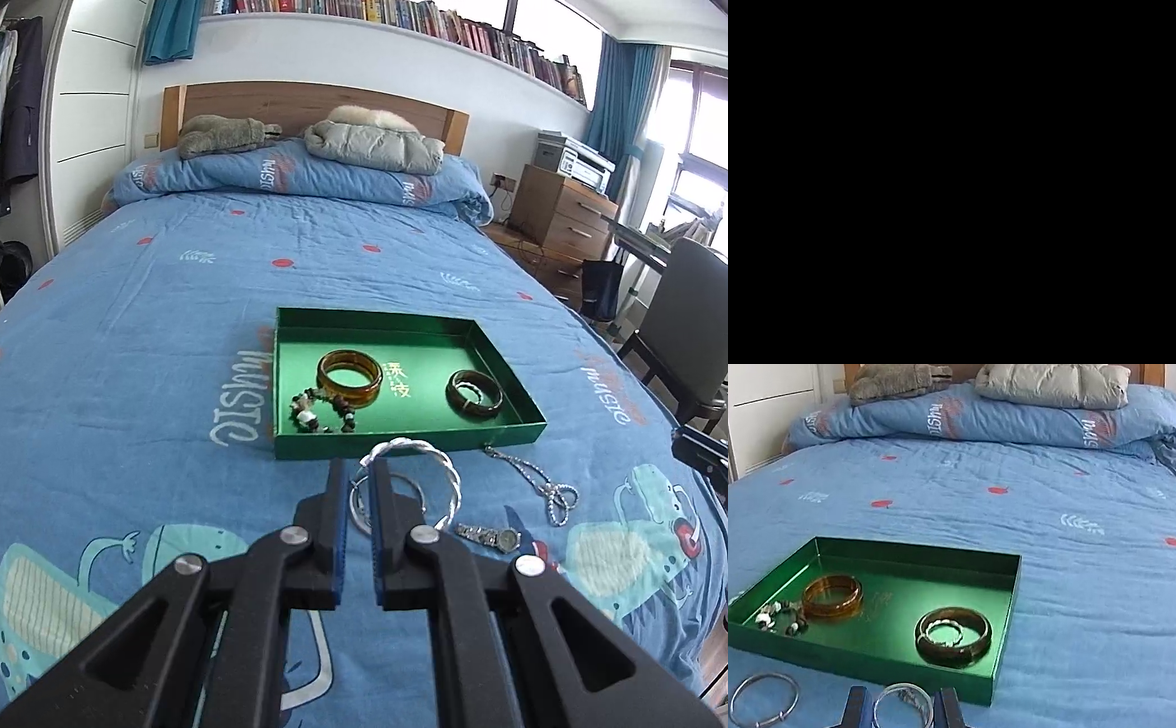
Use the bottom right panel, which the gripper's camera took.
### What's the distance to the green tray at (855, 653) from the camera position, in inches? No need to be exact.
12 in

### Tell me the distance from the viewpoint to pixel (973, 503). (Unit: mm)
747 mm

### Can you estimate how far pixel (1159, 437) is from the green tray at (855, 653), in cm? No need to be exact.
129 cm

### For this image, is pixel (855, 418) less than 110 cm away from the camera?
No

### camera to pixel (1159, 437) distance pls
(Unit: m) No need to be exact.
1.18 m

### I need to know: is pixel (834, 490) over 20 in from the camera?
Yes

